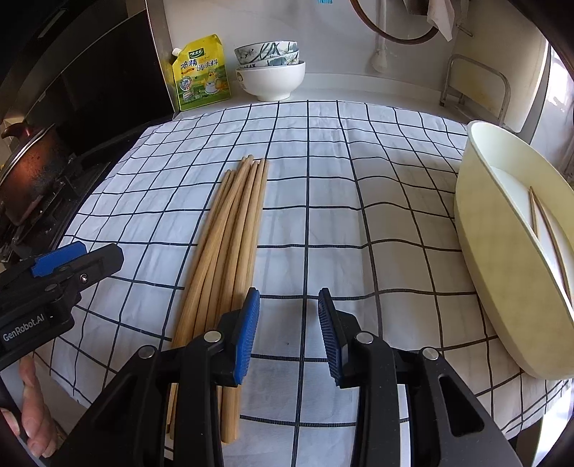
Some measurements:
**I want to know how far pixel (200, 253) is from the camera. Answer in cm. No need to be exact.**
16 cm

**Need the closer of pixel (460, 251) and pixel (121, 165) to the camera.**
Pixel (460, 251)

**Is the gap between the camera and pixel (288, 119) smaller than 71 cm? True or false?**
True

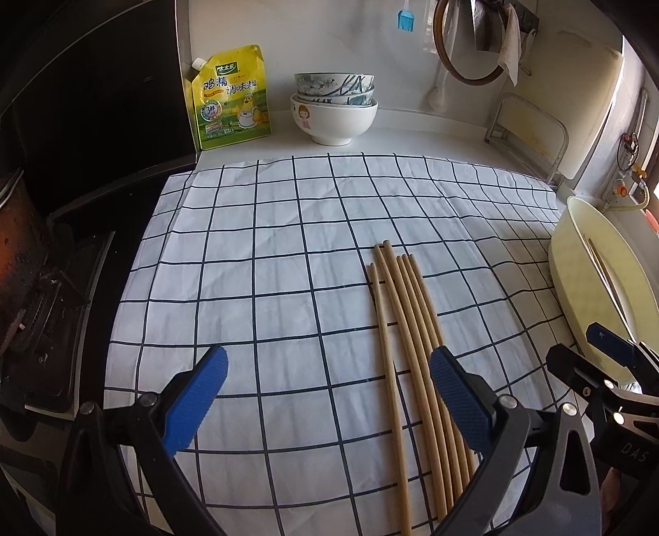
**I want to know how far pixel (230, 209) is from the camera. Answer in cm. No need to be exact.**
25 cm

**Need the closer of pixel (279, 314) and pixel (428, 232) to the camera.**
Pixel (279, 314)

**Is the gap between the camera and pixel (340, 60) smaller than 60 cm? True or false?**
True

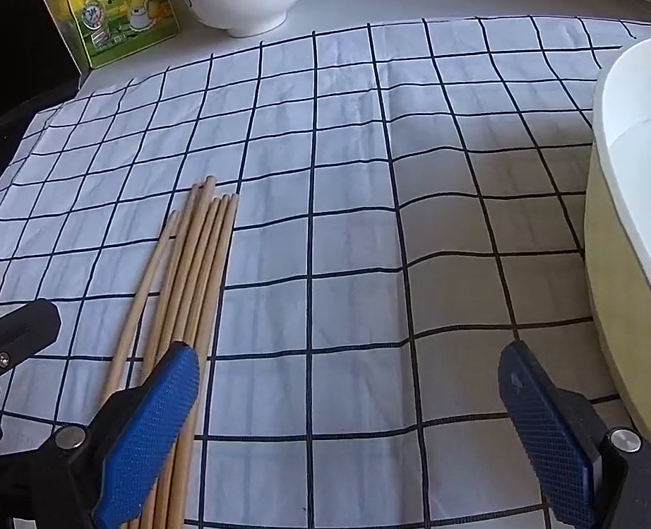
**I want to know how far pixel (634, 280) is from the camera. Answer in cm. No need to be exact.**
11 cm

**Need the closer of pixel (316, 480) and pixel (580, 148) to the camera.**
Pixel (316, 480)

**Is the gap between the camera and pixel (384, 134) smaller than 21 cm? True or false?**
False

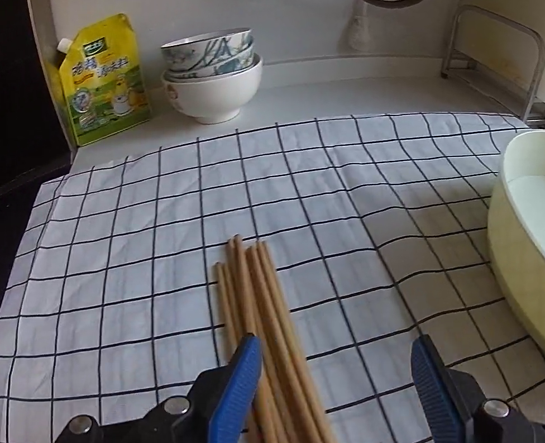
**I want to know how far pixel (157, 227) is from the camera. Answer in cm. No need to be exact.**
32 cm

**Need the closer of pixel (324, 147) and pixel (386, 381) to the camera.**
Pixel (386, 381)

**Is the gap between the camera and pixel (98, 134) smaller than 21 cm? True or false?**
False

